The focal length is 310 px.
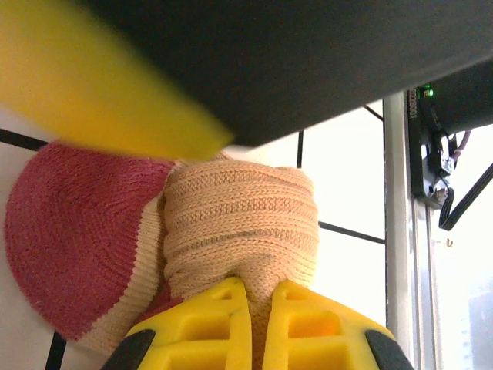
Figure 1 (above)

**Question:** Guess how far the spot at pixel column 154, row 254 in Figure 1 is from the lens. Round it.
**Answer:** 4 inches.

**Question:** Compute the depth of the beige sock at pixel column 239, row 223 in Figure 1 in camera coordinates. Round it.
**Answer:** 3 inches.

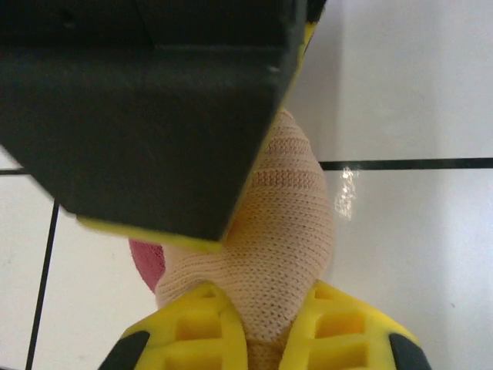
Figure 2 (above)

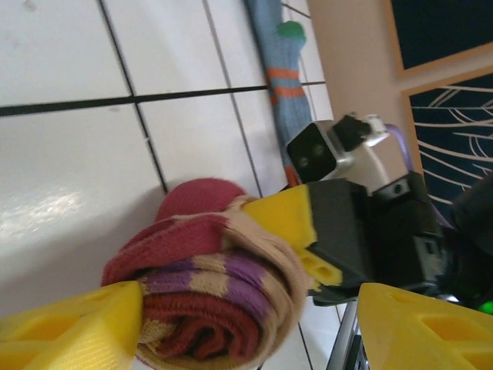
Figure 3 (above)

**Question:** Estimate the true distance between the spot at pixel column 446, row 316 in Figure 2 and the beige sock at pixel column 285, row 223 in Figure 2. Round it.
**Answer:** 3 inches.

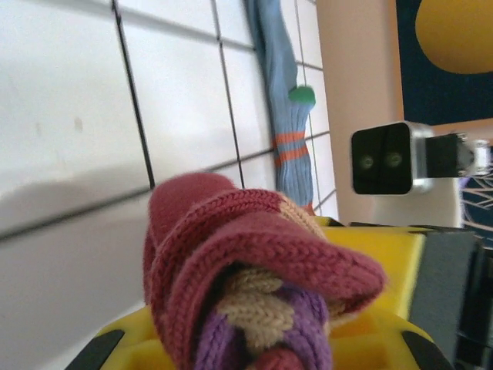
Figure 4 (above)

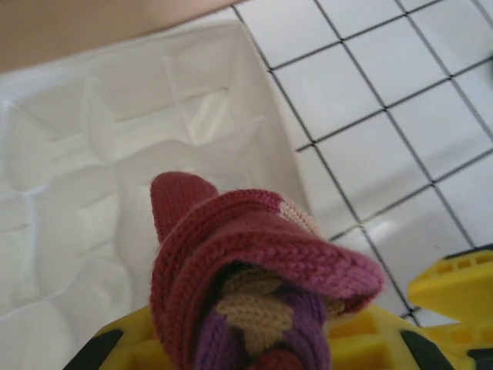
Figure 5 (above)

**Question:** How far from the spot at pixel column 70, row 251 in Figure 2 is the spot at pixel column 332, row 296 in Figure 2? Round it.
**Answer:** 5 inches.

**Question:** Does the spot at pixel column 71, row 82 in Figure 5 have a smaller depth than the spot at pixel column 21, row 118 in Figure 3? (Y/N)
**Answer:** N.

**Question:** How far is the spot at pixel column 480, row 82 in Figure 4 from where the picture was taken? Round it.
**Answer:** 18 inches.

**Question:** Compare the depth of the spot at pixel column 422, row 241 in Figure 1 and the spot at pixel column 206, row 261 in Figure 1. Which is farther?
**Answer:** The spot at pixel column 422, row 241 in Figure 1.

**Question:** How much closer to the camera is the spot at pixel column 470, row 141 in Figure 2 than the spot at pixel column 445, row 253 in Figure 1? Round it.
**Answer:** 7 inches.

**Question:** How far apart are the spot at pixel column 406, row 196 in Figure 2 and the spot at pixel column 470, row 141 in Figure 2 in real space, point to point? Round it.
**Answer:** 1 inch.

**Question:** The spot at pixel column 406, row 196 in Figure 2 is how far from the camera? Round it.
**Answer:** 4 inches.

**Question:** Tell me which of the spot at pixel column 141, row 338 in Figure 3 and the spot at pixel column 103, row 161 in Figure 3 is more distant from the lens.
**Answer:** The spot at pixel column 103, row 161 in Figure 3.

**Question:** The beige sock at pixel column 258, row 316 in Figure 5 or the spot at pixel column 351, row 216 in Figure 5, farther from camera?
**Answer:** The spot at pixel column 351, row 216 in Figure 5.

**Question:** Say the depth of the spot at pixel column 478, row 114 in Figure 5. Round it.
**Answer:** 14 inches.

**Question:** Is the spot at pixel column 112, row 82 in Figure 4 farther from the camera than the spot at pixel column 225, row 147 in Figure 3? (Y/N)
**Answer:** N.

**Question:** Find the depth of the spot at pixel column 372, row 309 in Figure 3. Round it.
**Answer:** 3 inches.

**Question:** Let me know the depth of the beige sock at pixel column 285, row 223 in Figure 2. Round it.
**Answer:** 3 inches.

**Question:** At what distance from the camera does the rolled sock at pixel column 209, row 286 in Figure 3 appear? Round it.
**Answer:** 4 inches.

